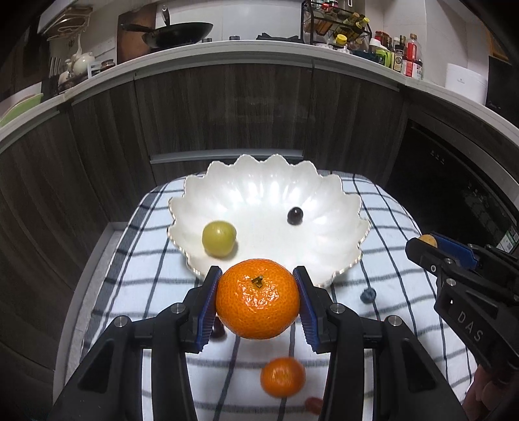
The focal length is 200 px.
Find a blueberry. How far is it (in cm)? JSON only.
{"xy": [368, 295], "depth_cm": 22.0}
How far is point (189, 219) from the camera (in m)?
0.28
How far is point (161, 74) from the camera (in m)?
0.46
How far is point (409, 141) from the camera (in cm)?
53.9
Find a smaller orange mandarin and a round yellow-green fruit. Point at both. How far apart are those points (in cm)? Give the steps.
Smaller orange mandarin: at (283, 376), depth ≈ 13.8 cm
Round yellow-green fruit: at (219, 239), depth ≈ 24.8 cm
Gap in the image plane ≈ 13.8 cm
Depth gap = 24.8 - 13.8 = 11.0 cm
Total distance = √(gap in the image plane² + depth gap²) = √(13.8² + 11.0²) = 17.6 cm
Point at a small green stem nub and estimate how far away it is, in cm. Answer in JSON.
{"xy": [258, 281], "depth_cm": 9.1}
